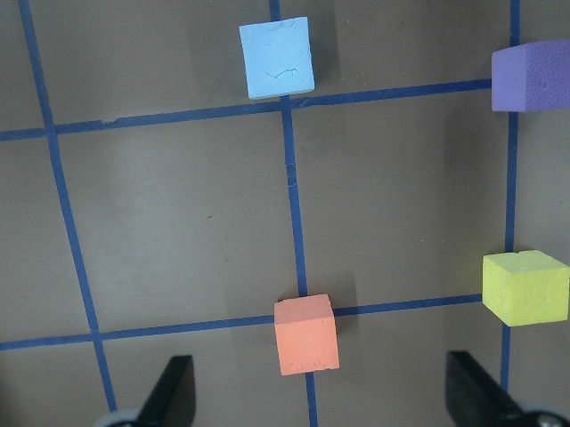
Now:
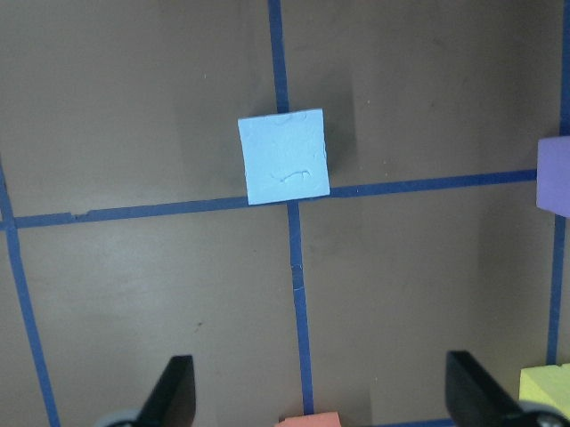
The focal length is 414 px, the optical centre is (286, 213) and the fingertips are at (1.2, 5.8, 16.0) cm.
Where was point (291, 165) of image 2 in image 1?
[283, 64]
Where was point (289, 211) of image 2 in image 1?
[283, 118]
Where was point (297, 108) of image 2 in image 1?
[287, 17]
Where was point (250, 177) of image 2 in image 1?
[250, 75]
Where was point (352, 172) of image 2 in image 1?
[335, 82]
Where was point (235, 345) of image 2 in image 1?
[240, 235]
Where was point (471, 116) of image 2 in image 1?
[435, 33]
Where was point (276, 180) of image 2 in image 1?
[271, 77]
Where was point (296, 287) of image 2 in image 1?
[290, 184]
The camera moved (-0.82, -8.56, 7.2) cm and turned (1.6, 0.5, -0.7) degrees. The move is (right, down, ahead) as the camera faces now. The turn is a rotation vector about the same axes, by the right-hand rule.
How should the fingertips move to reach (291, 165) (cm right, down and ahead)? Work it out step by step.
Match in image 1: (283, 64)
Lens distortion: small
Without the rotation = (283, 64) rotated by (-1.6, -0.5, 0.7) degrees = (281, 77)
Parallax in y = 77 − 165 = -88 px
Pixels from centre = 77 − 213 = -136 px
Depth = (focal length × move down − pixels from centre × move ahead) / parallax = (414 × (-8.56) − (-136) × 7.2) / (-88) = (-3543.84 − (-979.2)) / (-88) = -2564.64 / (-88) = 29.1 cm
Right of the camera = (x − centre x) × depth / focal length = (291 − 286) × 29.1 / 414 = 0.4 cm
Down from the camera = (y − centre y) × depth / focal length = (165 − 213) × 29.1 / 414 = -3.4 cm
Offset = (right, down, depth) − fingertips = (0.4, -3.4, 29.1) − (1.2, 5.8, 16.0) = (-0.8, -9.2, 13.1) cm
Is that point where the fingertips would close? no
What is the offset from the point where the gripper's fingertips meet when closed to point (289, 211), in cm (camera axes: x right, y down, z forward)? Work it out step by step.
Match in image 1: (283, 118)
Lens distortion: small
Without the rotation = (283, 118) rotated by (-1.6, -0.5, 0.7) degrees = (280, 130)
Parallax in y = 130 − 211 = -81 px
Pixels from centre = 130 − 213 = -83 px
Depth = (focal length × move down − pixels from centre × move ahead) / parallax = (414 × (-8.56) − (-83) × 7.2) / (-81) = (-3543.84 − (-597.6)) / (-81) = -2946.24 / (-81) = 36.4 cm
Right of the camera = (x − centre x) × depth / focal length = (289 − 286) × 36.4 / 414 = 0.3 cm
Down from the camera = (y − centre y) × depth / focal length = (211 − 213) × 36.4 / 414 = -0.2 cm
Offset = (right, down, depth) − fingertips = (0.3, -0.2, 36.4) − (1.2, 5.8, 16.0) = (-0.9, -6.0, 20.4) cm
Is that point where the fingertips would close? no
